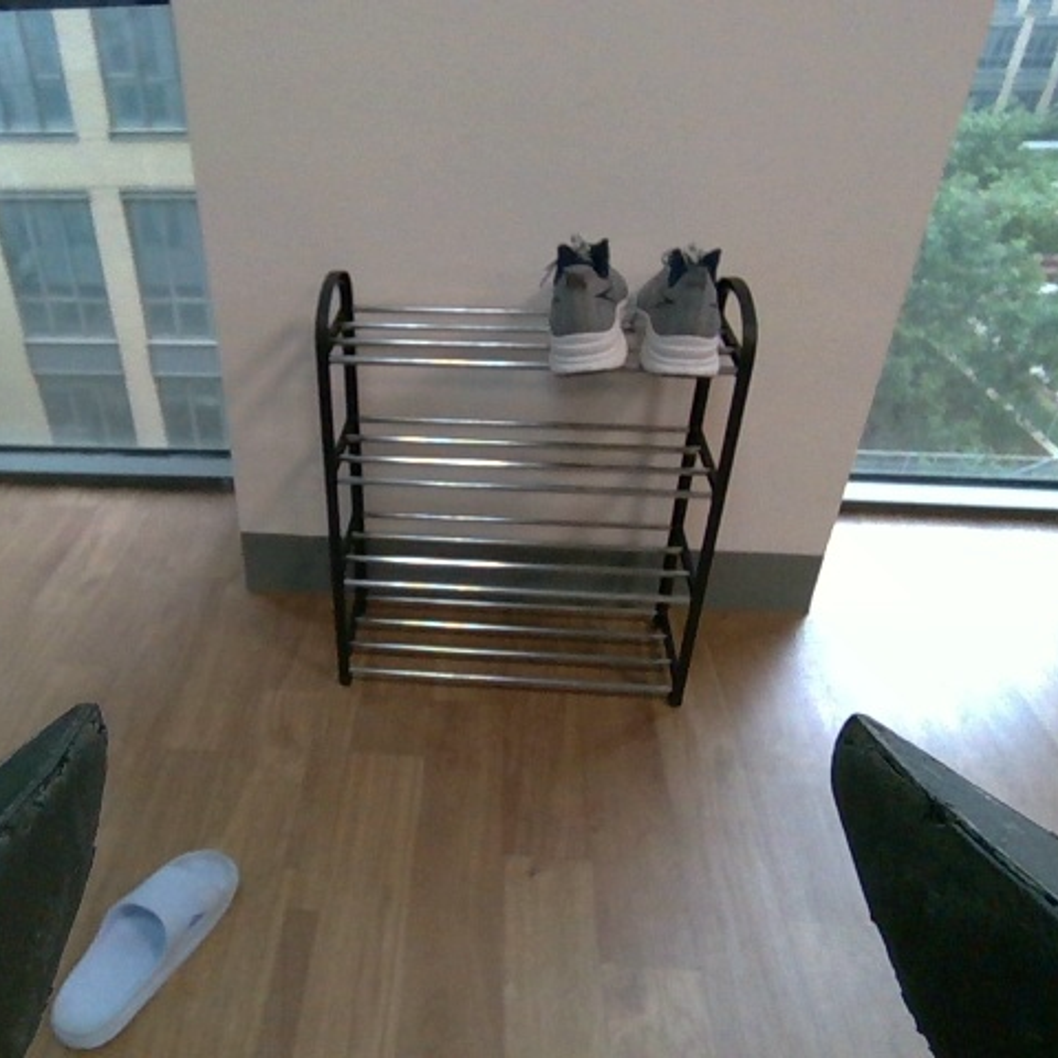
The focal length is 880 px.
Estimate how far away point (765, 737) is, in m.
1.121
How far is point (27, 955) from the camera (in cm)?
8.3
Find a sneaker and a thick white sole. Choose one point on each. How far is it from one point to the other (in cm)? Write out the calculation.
Sneaker: pixel (591, 292), depth ≈ 95.5 cm
Thick white sole: pixel (602, 351), depth ≈ 99.2 cm
Gap in the image plane ≈ 6.1 cm
Depth gap = 99.2 - 95.5 = 3.7 cm
Distance = sqrt(gap in the image plane^2 + depth gap^2) = sqrt(6.1^2 + 3.7^2) = 7.1 cm
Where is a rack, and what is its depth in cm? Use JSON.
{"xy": [435, 616], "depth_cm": 133.1}
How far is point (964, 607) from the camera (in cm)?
135.5
